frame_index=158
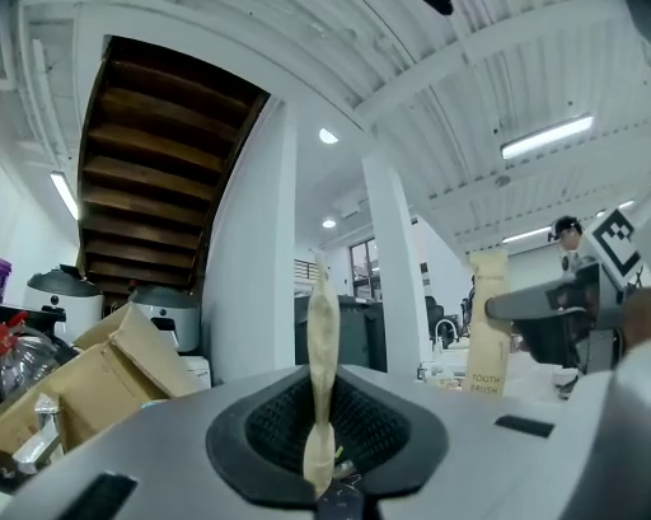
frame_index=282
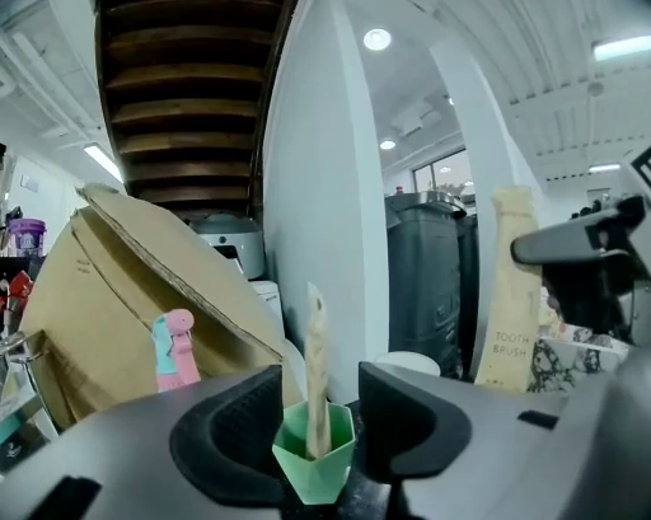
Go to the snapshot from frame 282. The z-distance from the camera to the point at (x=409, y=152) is 19.7 feet.
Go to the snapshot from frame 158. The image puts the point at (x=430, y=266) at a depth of 19.9 feet.
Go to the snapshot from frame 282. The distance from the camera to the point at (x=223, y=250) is 3.4 feet.
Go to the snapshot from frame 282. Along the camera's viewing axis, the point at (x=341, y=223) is 2.1 feet out.
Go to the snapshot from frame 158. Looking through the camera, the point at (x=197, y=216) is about 5.2 feet away.
